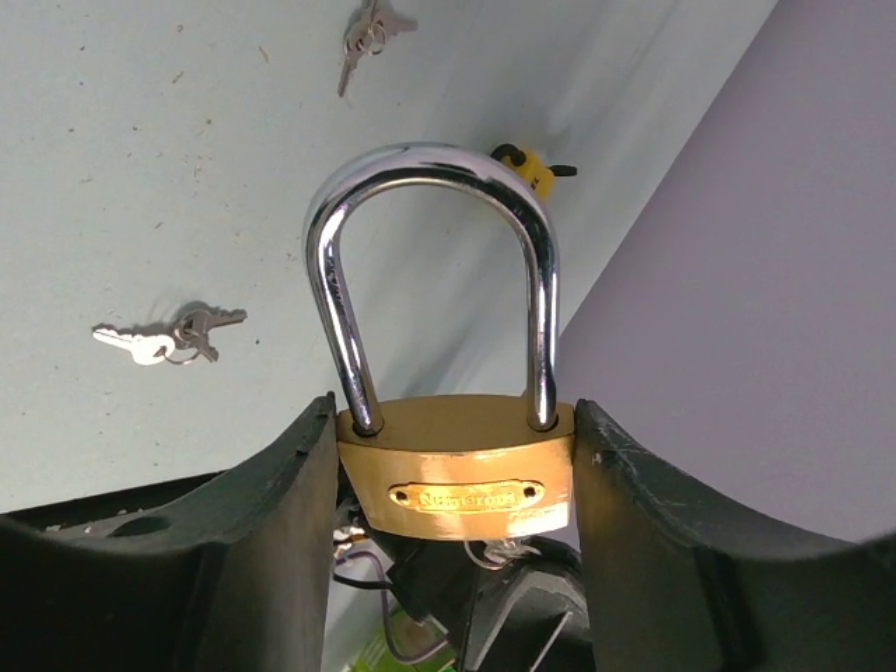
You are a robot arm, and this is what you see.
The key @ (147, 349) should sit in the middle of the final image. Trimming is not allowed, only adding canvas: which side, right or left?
Left.
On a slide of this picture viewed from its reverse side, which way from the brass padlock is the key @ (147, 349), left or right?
Right.
